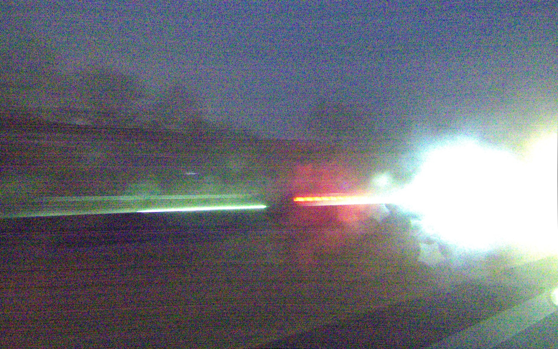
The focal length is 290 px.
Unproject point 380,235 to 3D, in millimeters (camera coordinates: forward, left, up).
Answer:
(3702, -1290, -733)

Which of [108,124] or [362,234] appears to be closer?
[362,234]

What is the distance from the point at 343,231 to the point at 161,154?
1286 inches

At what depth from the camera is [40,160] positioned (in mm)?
25520

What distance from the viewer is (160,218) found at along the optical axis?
4210 mm

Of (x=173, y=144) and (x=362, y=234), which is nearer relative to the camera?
(x=362, y=234)

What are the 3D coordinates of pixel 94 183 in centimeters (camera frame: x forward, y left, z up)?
(2458, 1604, -54)

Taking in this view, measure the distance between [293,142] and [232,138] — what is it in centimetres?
900

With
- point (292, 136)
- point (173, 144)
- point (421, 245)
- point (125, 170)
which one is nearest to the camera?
point (421, 245)

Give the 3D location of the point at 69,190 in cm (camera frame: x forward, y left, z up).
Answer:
(2326, 1720, -109)

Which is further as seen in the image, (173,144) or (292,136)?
(292,136)

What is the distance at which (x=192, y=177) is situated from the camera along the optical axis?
3019cm

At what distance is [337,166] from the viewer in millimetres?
40804

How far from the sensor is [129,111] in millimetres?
34426

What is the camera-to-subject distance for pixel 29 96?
24.6 metres

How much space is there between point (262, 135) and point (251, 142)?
1.86m

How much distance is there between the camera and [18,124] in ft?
87.6

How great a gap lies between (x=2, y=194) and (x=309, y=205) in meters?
26.2

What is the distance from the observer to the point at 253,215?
497 centimetres

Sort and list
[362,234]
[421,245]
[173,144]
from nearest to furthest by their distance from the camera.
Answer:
1. [362,234]
2. [421,245]
3. [173,144]

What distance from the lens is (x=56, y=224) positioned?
11.7 ft

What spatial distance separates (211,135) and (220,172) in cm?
566

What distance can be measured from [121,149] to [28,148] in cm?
749
